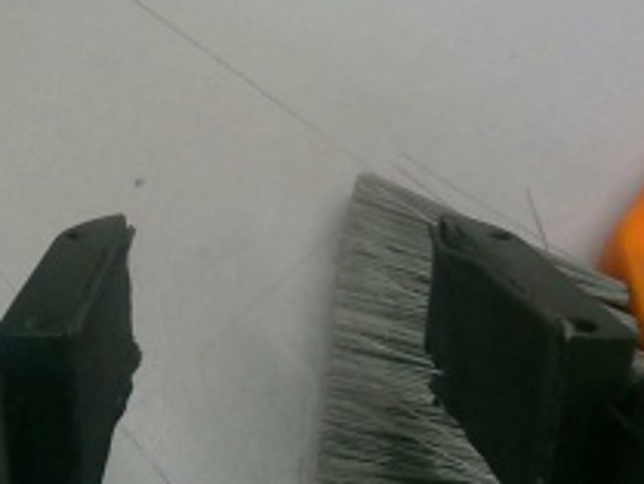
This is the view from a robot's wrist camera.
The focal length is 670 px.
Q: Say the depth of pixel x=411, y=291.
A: About 16.6 cm.
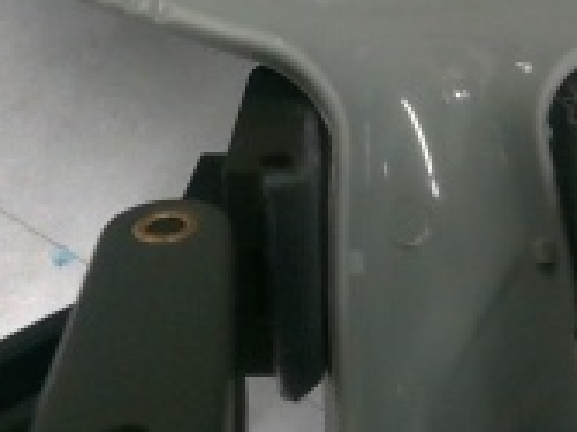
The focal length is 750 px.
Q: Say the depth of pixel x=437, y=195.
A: About 9.1 cm.
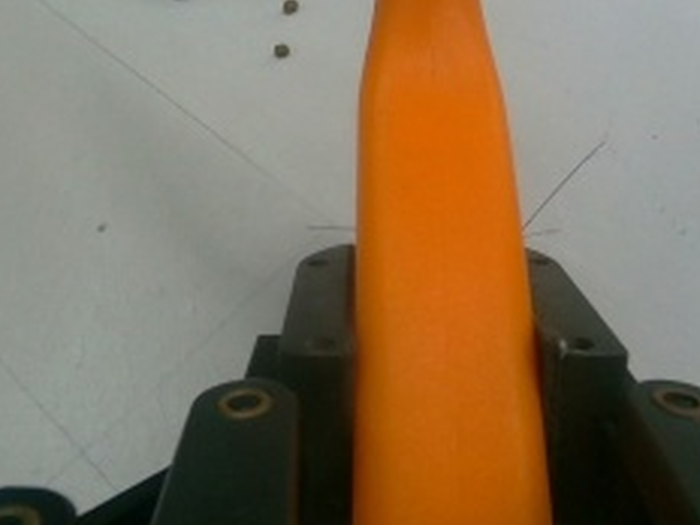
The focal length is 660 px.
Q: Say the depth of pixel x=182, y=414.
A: About 17.1 cm.
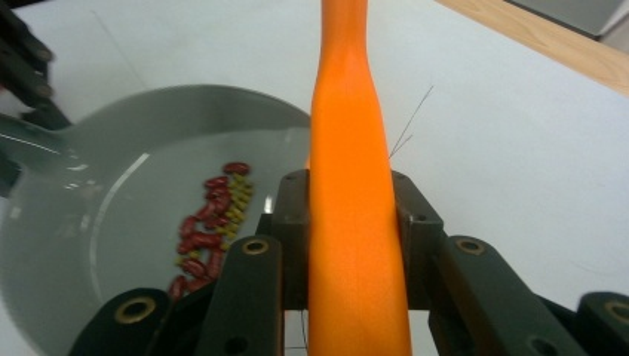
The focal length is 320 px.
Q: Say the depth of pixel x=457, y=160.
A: About 22.2 cm.
